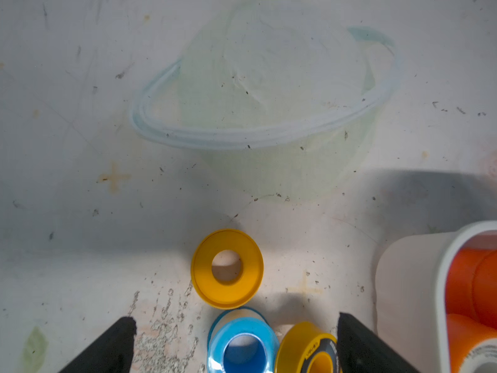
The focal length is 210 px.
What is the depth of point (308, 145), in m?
0.197
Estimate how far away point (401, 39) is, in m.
0.223
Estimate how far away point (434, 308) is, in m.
0.128
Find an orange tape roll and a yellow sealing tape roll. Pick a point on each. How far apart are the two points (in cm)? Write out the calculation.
Orange tape roll: pixel (472, 350), depth ~ 14.0 cm
Yellow sealing tape roll: pixel (223, 294), depth ~ 15.9 cm
Offset in the image plane ~ 17.1 cm
Depth offset = 15.9 - 14.0 = 1.9 cm
Straight-line distance = sqrt(offset in the image plane**2 + depth offset**2) = sqrt(17.1**2 + 1.9**2) = 17.2 cm
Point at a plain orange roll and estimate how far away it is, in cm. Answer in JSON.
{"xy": [468, 259], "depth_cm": 17.7}
